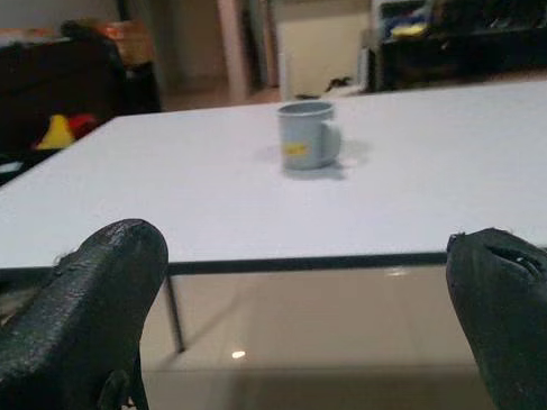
Say how much deeper point 0,271 sits than point 483,360.
Answer: approx. 378 mm
Say how much deeper point 342,246 sits than point 61,304.
Answer: approx. 355 mm
What distance separates point 528,274 from the camera?
Answer: approx. 73 mm
From this vantage point, how far off is point 56,294?
Answer: approx. 66 mm
How far is point 55,295 from where the picture was taken?
Answer: approx. 66 mm
Please give distance of point 342,246 from point 56,294.
Answer: approx. 366 mm
